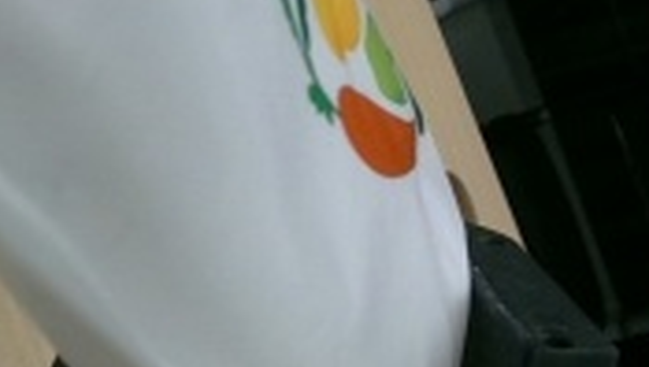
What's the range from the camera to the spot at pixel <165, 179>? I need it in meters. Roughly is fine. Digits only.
0.06
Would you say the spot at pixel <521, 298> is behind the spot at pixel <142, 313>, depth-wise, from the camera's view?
Yep
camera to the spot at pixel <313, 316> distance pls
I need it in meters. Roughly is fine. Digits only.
0.07
